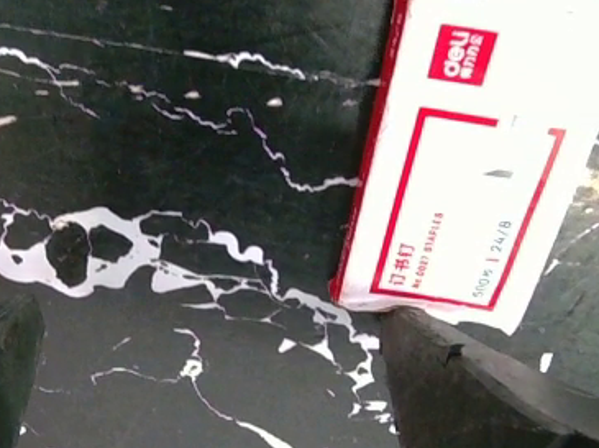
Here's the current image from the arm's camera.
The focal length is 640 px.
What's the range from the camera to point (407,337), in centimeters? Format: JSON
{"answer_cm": 13.1}
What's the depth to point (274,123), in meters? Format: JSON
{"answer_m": 0.135}
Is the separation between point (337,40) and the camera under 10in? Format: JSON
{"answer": true}
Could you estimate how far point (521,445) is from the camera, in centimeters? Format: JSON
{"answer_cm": 8.5}
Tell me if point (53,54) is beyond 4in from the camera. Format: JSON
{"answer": true}
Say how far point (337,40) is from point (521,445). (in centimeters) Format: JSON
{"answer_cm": 8.0}
